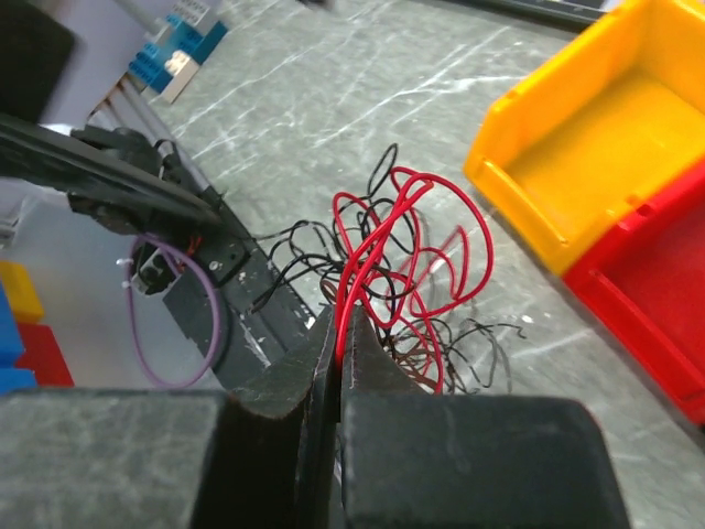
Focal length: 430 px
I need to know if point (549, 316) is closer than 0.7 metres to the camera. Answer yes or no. yes
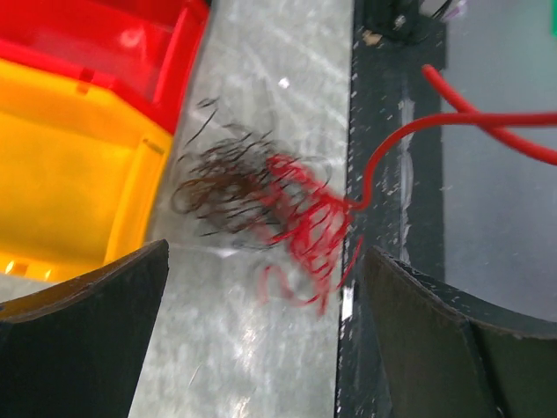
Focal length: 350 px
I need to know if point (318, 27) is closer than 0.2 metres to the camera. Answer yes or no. no
